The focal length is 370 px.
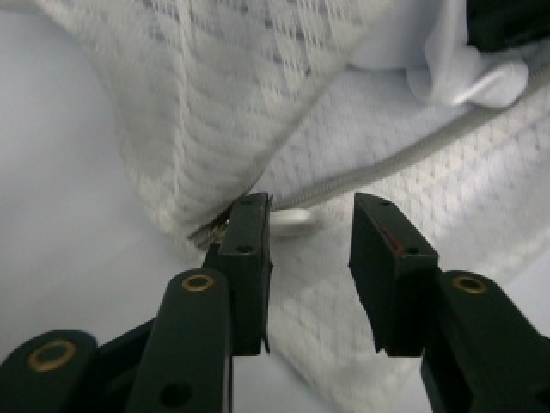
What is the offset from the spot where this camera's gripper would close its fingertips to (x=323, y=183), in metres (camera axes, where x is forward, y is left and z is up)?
(0.021, -0.008, 0.016)

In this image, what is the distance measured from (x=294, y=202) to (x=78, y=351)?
0.291ft

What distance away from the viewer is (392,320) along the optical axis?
2.83 inches

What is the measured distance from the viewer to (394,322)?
0.07 metres

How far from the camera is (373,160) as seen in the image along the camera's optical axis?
0.449 ft

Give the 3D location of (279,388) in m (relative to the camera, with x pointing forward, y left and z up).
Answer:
(0.124, -0.001, -0.061)

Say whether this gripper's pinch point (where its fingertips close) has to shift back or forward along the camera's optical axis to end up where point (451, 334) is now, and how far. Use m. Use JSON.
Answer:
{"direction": "back", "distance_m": 0.056}

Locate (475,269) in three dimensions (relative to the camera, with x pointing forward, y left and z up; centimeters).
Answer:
(13.5, -7.3, -2.3)

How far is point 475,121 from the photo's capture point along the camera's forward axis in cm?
13.9

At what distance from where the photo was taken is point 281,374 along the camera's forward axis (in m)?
0.12

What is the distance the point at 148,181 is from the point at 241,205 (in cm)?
4.4

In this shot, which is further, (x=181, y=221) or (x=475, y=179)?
(x=475, y=179)

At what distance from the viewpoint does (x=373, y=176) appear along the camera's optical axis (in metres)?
0.14

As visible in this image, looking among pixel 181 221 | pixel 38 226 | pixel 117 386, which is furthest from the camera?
pixel 38 226

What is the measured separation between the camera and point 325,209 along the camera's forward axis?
0.13 metres

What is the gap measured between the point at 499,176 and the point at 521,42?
0.05 m

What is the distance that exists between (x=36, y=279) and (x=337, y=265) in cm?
10.1

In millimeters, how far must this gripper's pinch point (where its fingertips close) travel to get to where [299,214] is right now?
10

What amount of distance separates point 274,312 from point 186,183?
0.06 m

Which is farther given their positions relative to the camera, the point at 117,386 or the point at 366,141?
the point at 366,141

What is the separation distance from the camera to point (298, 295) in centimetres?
12.9

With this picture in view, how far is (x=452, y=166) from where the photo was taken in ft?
0.45

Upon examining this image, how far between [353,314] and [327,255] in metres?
0.02

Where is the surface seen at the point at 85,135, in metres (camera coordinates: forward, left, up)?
(0.129, 0.066, 0.025)

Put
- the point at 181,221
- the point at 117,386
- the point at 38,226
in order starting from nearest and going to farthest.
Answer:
the point at 117,386, the point at 181,221, the point at 38,226

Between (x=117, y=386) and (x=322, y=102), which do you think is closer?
(x=117, y=386)

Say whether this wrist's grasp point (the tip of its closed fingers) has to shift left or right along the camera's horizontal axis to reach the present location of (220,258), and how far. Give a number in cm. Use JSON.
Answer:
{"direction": "left", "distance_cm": 2.0}
